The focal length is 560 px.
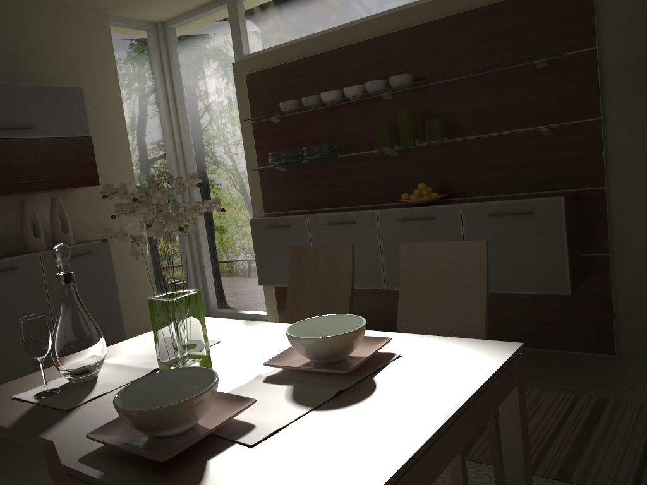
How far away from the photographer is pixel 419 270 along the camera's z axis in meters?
2.20

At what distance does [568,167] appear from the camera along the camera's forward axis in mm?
3427

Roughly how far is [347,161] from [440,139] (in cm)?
90

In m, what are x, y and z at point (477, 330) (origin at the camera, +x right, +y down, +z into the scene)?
(0.56, 0.32, 2.03)

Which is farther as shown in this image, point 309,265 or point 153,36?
point 153,36

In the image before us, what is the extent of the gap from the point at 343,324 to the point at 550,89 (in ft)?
8.10

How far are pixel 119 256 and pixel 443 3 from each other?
3.40m

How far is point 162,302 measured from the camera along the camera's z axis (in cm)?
157

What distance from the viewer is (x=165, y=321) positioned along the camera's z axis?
1.57 meters

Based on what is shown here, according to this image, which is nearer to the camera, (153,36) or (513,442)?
(513,442)

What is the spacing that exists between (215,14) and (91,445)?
466 centimetres

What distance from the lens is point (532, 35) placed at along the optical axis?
135 inches

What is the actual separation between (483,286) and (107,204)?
386cm

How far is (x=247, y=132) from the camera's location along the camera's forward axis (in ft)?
16.4

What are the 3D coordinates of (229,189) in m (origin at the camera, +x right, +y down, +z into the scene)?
(-0.91, -0.52, 5.42)

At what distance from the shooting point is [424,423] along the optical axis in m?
1.17

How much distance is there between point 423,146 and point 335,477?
3.08 metres

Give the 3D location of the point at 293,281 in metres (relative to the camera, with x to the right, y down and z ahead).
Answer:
(-0.14, 0.18, 2.57)

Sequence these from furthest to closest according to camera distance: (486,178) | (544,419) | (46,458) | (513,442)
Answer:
(486,178) → (544,419) → (513,442) → (46,458)

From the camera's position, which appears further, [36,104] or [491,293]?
[36,104]

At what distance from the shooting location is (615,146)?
3.29 metres

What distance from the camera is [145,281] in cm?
524

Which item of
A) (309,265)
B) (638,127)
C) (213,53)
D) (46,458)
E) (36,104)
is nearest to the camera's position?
(46,458)
